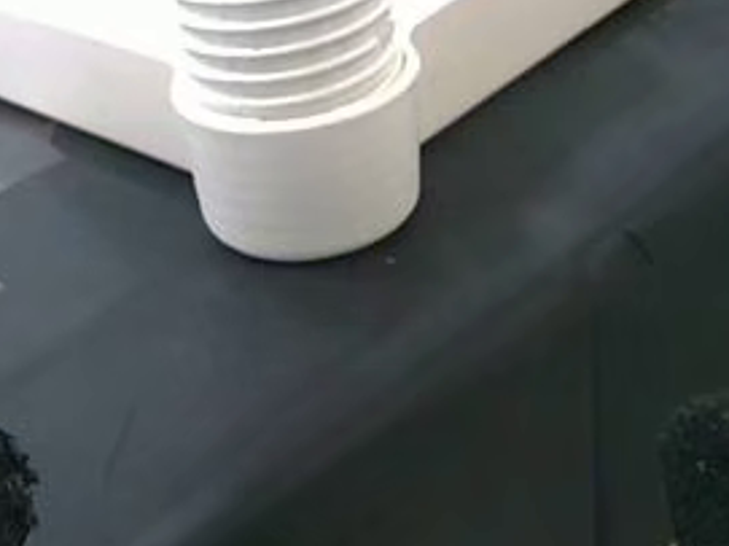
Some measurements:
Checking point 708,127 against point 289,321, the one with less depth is point 289,321.
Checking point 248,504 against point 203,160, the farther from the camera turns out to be point 203,160.
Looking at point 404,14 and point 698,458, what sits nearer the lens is point 698,458.
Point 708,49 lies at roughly 32cm from the camera.
